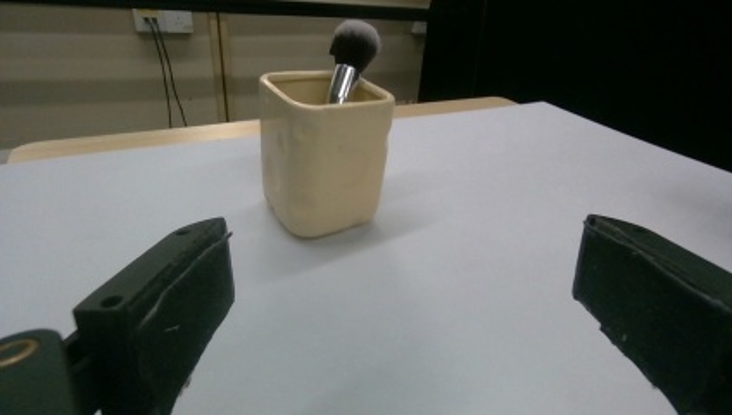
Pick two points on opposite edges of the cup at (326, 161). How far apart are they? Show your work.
Real size: about 13.3 cm
Edge pixels: (326, 71), (326, 234)
Apparent size = 234 - 71 = 163 px
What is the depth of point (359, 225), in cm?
31.9
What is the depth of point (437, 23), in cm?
138.0
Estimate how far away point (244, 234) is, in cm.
29.2
